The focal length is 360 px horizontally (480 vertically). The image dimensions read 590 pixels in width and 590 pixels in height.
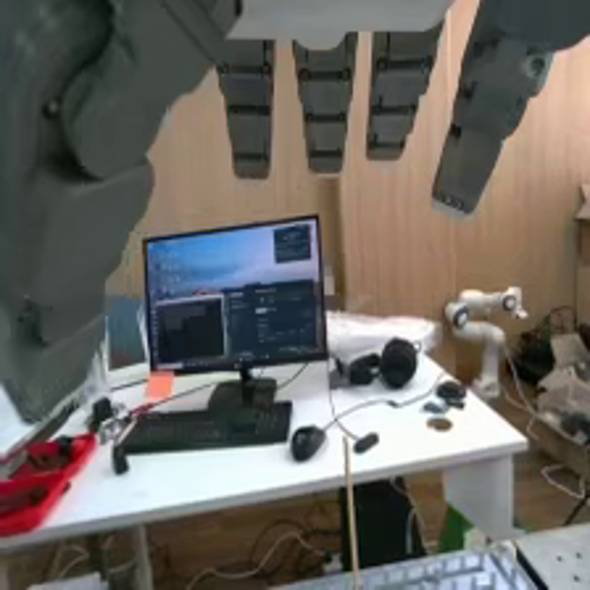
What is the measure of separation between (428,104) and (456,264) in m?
0.91

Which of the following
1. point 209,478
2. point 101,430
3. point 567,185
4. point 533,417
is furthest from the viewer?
point 567,185

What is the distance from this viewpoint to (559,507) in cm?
173.9

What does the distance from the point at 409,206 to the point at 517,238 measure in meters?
0.92

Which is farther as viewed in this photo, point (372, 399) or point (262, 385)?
point (262, 385)

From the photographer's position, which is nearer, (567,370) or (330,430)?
(330,430)

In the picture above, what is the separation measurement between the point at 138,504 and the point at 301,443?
13.76 inches

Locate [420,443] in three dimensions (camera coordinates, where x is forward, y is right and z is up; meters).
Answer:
(0.807, 0.272, -0.254)

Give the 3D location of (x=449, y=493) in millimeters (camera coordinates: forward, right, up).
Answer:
(824, 345, -346)

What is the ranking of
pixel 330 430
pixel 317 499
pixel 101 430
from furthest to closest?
pixel 317 499
pixel 101 430
pixel 330 430

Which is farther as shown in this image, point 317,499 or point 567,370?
point 567,370

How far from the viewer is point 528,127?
104.74 inches

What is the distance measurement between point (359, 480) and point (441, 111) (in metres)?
2.37

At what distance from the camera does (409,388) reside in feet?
3.42

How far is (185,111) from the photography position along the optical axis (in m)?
2.67

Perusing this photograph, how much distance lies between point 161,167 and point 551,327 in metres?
3.17

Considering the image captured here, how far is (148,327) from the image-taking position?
43.79 inches

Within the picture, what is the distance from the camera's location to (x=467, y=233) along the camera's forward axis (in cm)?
269.2

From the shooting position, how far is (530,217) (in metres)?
2.75

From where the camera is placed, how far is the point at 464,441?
31.21 inches

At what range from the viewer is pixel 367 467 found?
0.75 metres

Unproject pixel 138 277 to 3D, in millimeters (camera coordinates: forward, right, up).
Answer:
(2783, -1242, 93)

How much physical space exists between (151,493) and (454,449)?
0.65 metres
